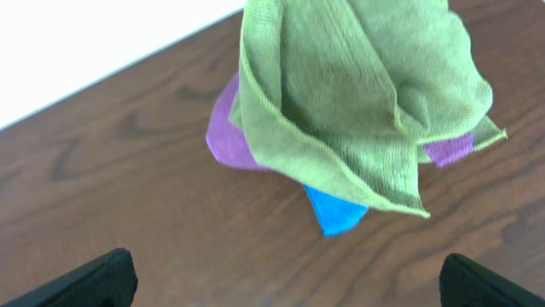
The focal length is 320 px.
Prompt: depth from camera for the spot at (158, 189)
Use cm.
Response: around 33.5 centimeters

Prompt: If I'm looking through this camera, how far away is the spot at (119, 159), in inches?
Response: around 14.0 inches

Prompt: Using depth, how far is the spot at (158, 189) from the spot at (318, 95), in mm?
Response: around 206 millimeters

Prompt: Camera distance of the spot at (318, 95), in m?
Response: around 0.220 meters

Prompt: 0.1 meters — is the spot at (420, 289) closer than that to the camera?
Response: no

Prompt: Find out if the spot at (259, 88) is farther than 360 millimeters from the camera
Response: no

